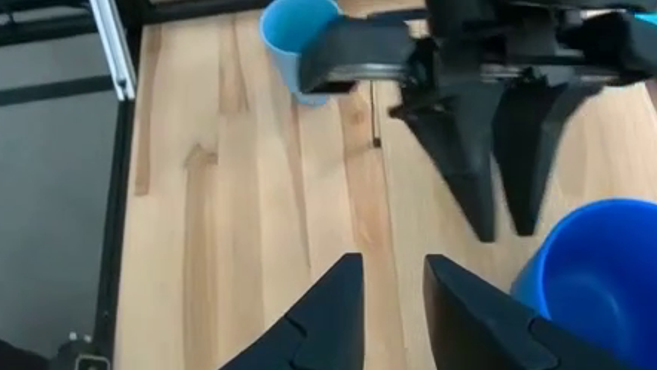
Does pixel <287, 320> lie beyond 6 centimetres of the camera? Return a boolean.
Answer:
True
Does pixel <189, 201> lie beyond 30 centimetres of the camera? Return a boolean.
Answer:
True
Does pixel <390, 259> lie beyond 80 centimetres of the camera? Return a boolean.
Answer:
False
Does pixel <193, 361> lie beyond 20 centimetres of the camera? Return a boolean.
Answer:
True
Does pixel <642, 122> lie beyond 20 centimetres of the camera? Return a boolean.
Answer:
True
